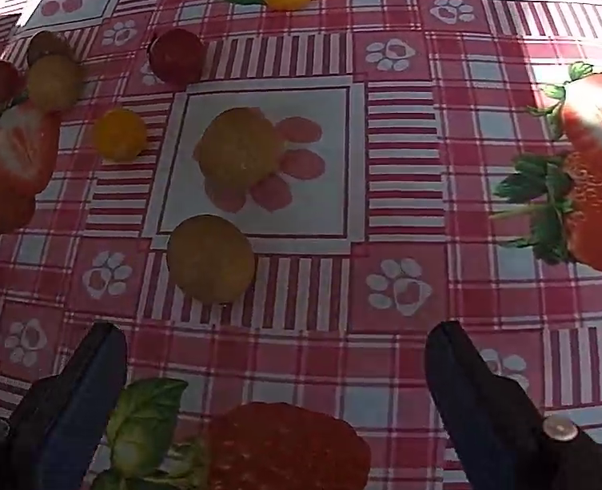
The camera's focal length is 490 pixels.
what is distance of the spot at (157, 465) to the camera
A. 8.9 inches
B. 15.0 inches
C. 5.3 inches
C. 5.3 inches
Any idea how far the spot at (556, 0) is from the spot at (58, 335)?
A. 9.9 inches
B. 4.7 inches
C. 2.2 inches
A. 9.9 inches
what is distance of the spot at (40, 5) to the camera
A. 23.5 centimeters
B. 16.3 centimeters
A. 23.5 centimeters
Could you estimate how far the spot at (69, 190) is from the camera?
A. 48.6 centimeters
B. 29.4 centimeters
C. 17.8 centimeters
C. 17.8 centimeters
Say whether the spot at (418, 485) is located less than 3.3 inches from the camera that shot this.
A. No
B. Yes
A. No
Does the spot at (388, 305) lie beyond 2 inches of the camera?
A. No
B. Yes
B. Yes
